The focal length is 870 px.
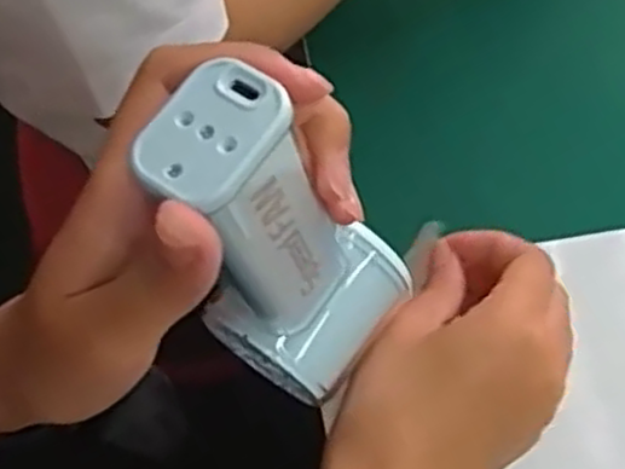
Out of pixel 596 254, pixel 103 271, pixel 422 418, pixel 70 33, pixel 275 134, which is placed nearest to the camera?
pixel 275 134

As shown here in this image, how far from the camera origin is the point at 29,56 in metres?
0.356

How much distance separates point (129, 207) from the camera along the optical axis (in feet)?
0.753

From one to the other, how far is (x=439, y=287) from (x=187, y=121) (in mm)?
163

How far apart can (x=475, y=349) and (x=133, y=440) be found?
0.434 ft

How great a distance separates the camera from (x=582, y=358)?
15.02 inches

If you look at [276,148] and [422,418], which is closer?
[276,148]

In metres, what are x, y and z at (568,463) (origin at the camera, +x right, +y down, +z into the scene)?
(0.107, 0.096, 0.364)

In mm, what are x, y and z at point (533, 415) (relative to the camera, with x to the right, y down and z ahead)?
(81, 66, 319)

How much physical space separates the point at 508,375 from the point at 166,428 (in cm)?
13.3

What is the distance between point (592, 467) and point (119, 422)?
195 millimetres

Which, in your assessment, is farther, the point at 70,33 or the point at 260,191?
the point at 70,33

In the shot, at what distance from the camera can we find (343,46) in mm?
463

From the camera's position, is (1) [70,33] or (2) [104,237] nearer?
(2) [104,237]

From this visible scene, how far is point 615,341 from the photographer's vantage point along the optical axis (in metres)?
0.383

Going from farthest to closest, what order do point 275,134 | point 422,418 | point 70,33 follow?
point 70,33, point 422,418, point 275,134

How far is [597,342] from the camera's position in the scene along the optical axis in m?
0.383

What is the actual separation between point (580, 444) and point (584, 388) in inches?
0.96

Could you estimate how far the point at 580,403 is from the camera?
375 millimetres

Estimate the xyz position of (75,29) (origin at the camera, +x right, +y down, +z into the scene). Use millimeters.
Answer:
(-91, -79, 337)

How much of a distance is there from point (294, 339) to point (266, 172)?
0.317 ft

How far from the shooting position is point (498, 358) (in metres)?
0.303

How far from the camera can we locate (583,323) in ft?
1.267
